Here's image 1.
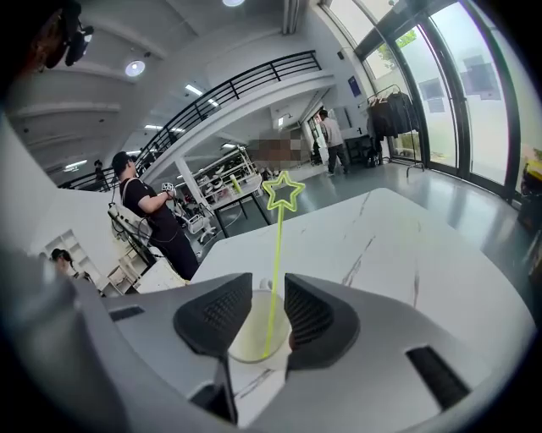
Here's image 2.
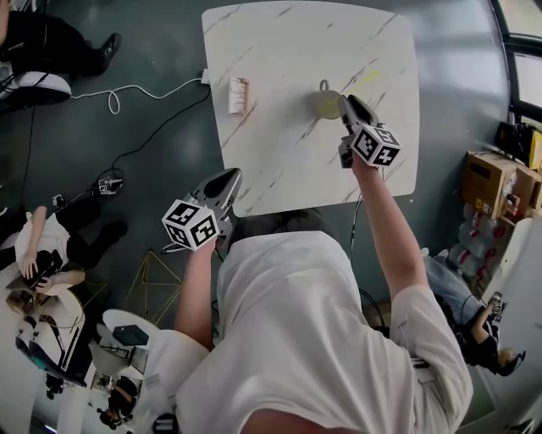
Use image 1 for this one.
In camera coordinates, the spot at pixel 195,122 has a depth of 3.5 m.
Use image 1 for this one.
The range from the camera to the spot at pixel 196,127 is 3.1 m.
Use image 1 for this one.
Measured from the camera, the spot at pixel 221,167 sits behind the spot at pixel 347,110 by 1.3 m.
